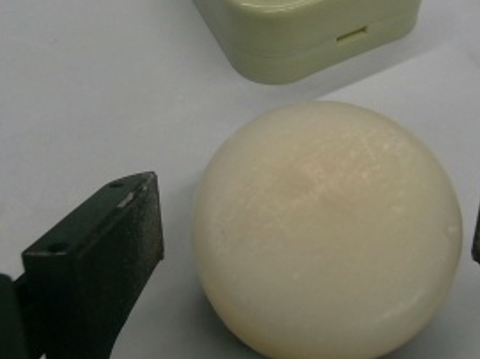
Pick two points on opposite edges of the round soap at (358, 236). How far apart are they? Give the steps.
Real span ≈ 6.3 cm
Edge pixels: (193, 223), (460, 245)
Span in the image = √((460 - 193)² + (245 - 223)²) = 268 px
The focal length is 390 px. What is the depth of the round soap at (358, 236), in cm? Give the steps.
Depth = focal length · real span / span in the image = 390 · 6.3 / 268 = 9.2 cm
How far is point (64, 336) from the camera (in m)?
0.064
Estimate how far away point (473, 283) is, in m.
0.115
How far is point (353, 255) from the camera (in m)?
0.087
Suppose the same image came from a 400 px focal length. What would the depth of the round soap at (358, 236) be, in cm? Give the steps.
Depth = focal length · real span / span in the image = 400 · 6.3 / 268 = 9.4 cm
